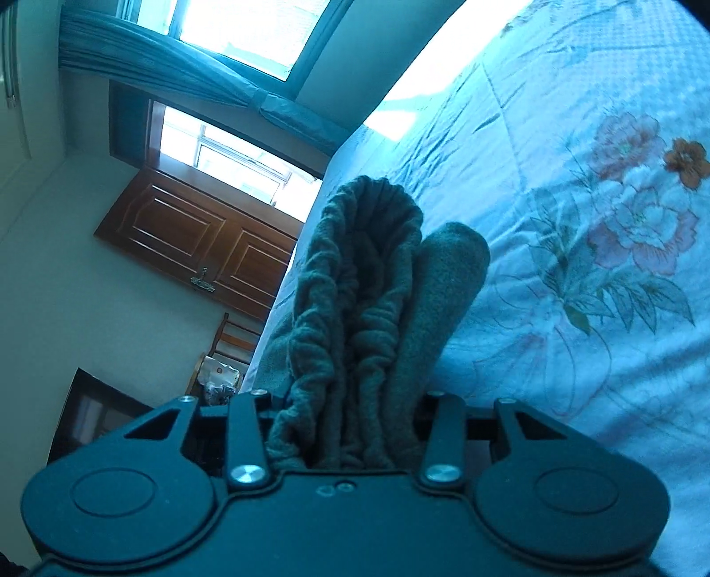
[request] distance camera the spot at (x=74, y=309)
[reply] Estimated at 174.3 centimeters.
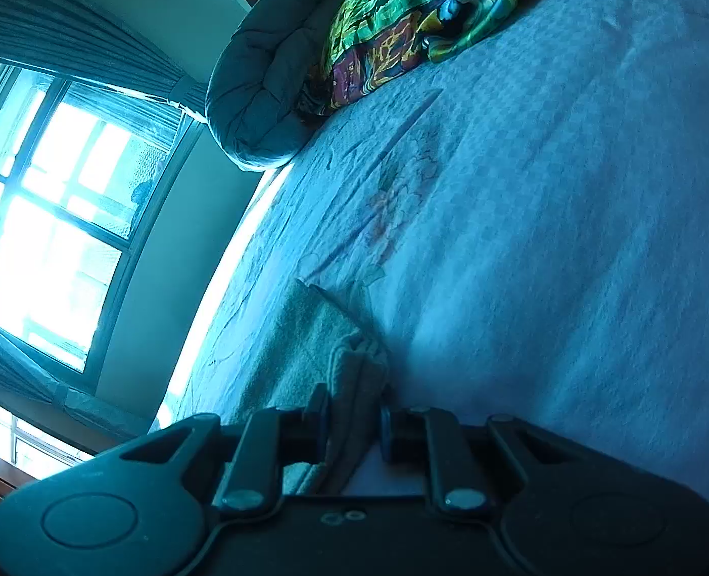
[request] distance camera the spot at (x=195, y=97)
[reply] Estimated at 148.3 centimeters.
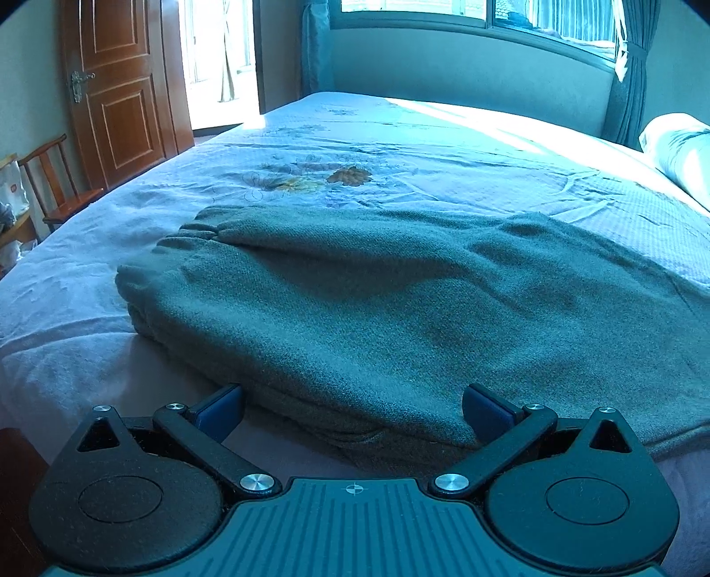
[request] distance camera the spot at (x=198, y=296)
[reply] Estimated at 17.6 centimeters.
